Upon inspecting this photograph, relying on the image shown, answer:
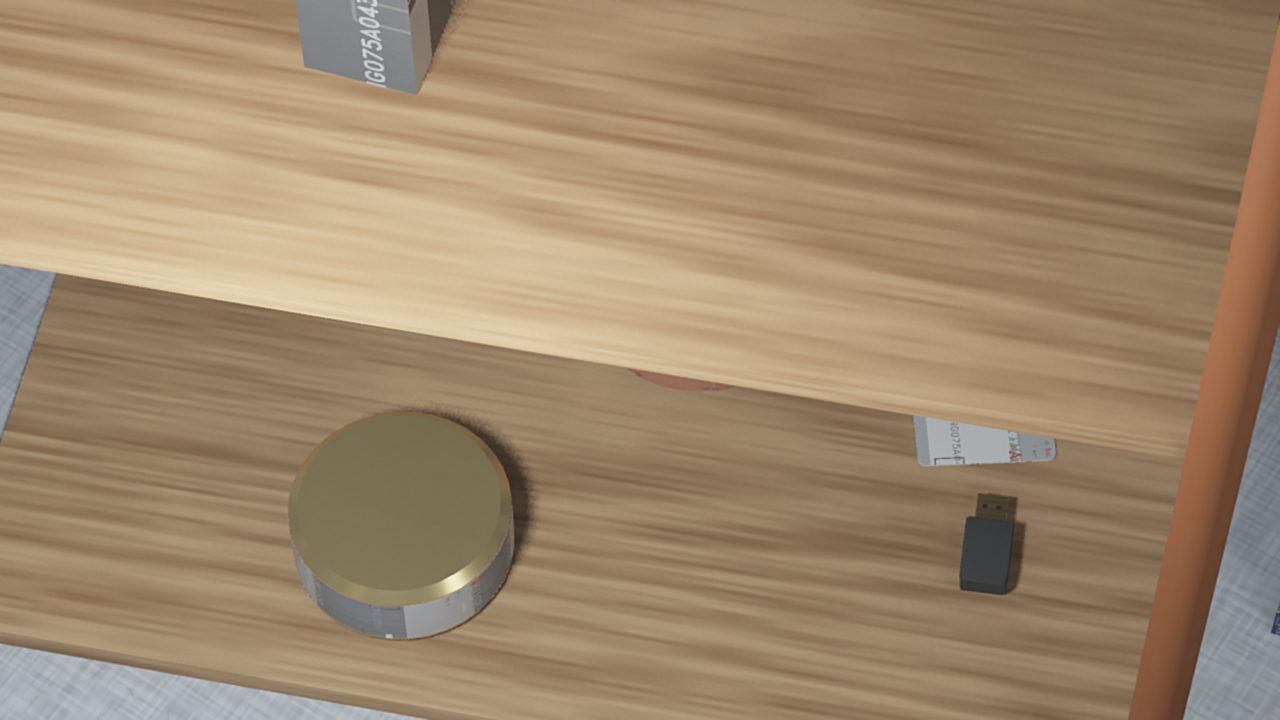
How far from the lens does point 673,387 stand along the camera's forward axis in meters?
1.52

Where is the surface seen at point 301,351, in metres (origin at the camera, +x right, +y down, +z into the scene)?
(-0.135, -0.003, 1.542)

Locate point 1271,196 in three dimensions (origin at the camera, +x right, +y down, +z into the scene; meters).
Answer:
(0.174, -0.045, 1.064)

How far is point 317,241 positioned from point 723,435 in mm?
320

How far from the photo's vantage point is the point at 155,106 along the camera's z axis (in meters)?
1.27

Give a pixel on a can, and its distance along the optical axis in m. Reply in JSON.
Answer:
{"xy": [401, 525], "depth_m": 1.458}

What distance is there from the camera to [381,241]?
1.24m

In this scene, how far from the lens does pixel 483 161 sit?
4.115 feet

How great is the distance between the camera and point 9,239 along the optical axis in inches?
48.80

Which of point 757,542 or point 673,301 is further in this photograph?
point 757,542

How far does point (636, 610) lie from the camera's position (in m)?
1.48

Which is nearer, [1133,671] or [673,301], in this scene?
[673,301]

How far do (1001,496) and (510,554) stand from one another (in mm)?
191

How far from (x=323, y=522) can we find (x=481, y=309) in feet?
0.84

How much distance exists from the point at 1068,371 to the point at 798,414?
32.3cm

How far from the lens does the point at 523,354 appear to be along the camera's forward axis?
60.64 inches

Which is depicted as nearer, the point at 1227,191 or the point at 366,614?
the point at 1227,191

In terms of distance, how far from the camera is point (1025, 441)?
151.6cm
